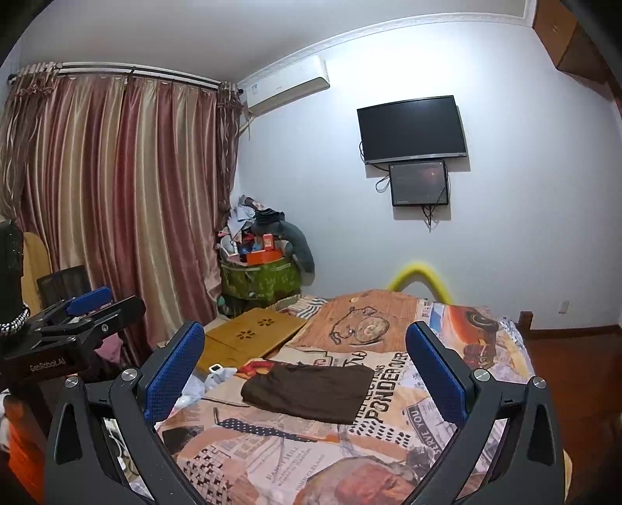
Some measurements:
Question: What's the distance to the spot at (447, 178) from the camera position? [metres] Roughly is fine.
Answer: 1.30 m

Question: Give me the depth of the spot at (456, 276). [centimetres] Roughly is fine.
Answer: 140 cm

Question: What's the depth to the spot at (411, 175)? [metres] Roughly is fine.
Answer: 1.38 m

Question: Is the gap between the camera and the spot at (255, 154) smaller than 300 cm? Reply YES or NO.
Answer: YES

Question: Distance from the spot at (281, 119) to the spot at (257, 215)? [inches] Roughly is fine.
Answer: 36 in

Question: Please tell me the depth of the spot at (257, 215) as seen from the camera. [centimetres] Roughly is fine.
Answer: 192 cm

